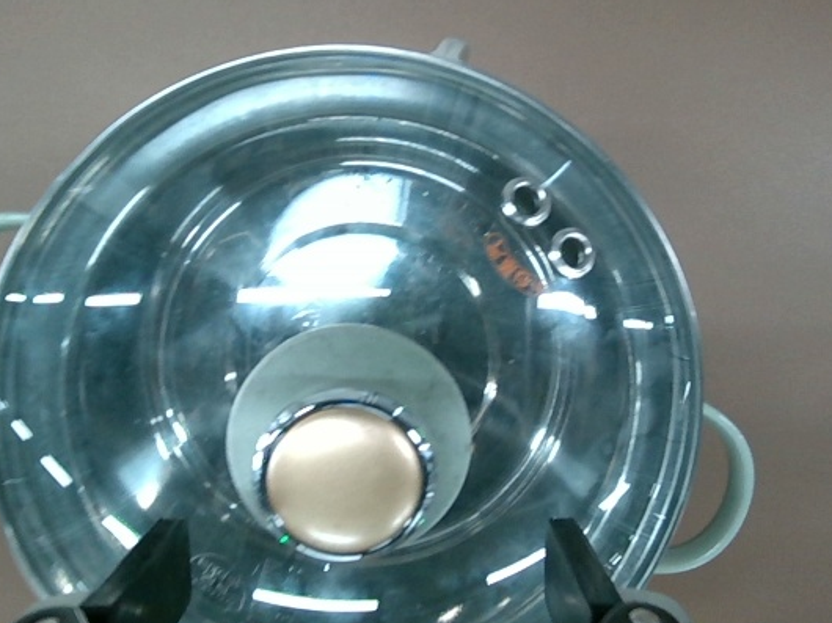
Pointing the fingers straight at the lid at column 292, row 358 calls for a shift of 2 cm left and 5 cm up.
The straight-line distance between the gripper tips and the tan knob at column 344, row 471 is 3 cm.
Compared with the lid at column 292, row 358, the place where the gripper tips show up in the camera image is lower.
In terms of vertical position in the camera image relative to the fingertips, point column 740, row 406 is further up.
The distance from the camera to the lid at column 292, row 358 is 17 cm.
